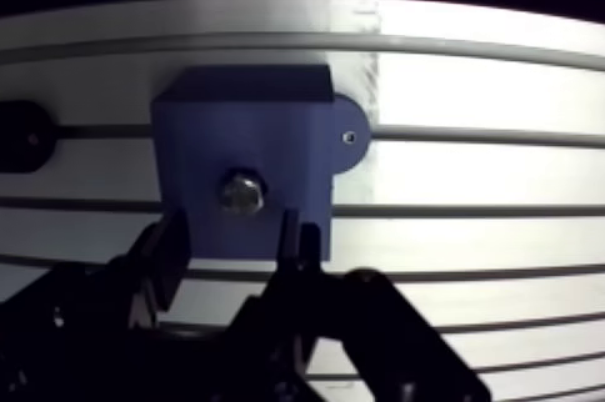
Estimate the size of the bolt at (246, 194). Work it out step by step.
Real size ≈ 1.8 cm
Endpoints: (220, 194), (264, 194)
Size in pixels = 264 - 220 = 44 px
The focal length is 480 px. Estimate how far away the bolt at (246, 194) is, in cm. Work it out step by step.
Distance from the camera = focal length * real size / size in pixels = 480 * 1.8 / 44 = 19.6 cm
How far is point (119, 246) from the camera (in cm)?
29.5
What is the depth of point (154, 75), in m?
0.247
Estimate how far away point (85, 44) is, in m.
0.242
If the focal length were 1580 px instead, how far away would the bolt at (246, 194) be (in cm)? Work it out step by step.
Distance from the camera = focal length * real size / size in pixels = 1580 * 1.8 / 44 = 64.6 cm
